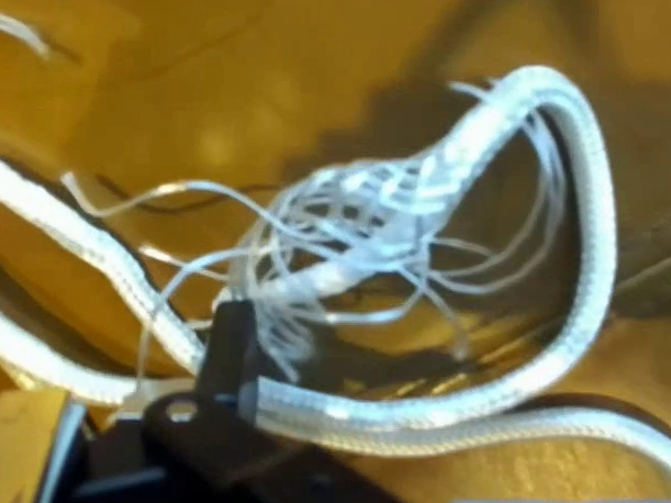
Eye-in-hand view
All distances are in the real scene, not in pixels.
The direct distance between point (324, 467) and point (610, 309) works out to 3 inches.
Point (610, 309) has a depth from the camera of 6 inches.
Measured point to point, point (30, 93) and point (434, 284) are 3 inches apart.
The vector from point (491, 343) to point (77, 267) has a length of 3 inches.
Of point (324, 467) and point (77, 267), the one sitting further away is point (77, 267).
